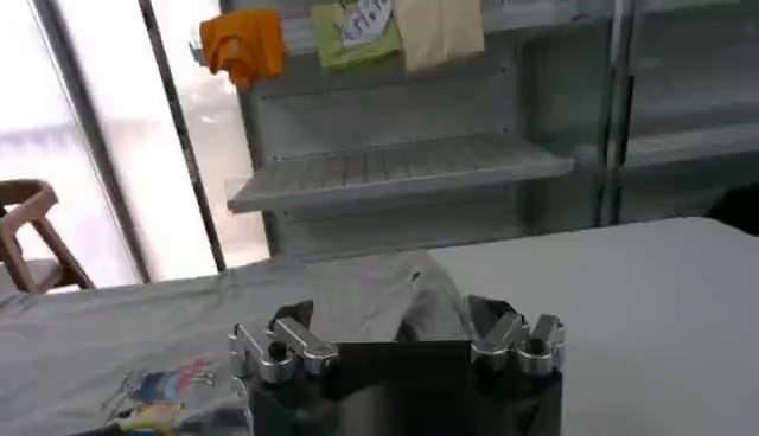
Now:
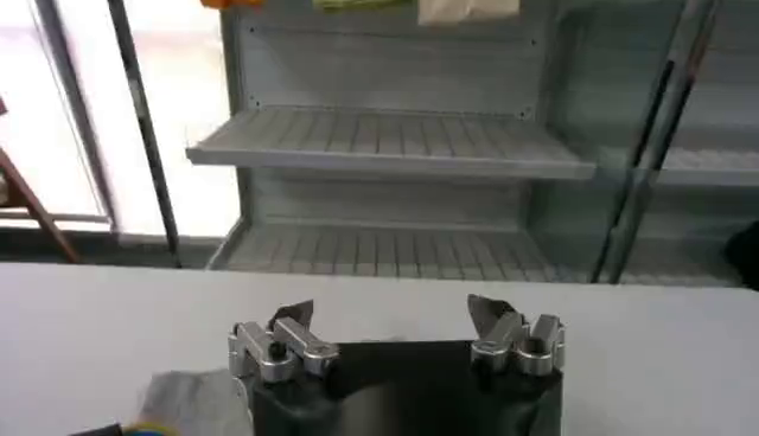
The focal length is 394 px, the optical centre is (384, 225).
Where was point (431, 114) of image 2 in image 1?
[426, 143]
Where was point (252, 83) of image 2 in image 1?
[268, 141]
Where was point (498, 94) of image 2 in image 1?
[481, 117]
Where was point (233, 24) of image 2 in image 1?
[247, 95]
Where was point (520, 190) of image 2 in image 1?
[517, 196]
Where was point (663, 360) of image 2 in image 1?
[624, 265]
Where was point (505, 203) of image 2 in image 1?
[505, 210]
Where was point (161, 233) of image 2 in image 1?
hidden
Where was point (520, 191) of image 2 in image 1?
[517, 197]
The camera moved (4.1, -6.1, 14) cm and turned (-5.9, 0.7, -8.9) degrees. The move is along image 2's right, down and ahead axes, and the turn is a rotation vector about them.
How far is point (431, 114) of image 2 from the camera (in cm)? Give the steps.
Same point in image 1: (426, 143)
Lens distortion: small
With the camera's turn undone = (426, 143) rotated by (5.9, -0.7, 8.9) degrees = (438, 107)
Disparity in x = 438 − 431 = 7 px, too small to triangulate
Depth ≈ 116.6 cm
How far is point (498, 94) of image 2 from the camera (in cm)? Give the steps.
Same point in image 1: (481, 117)
Lens distortion: small
With the camera's turn undone = (481, 117) rotated by (5.9, -0.7, 8.9) degrees = (498, 89)
Disparity in y = 89 − 94 = -5 px, too small to triangulate
Depth ≈ 115.6 cm
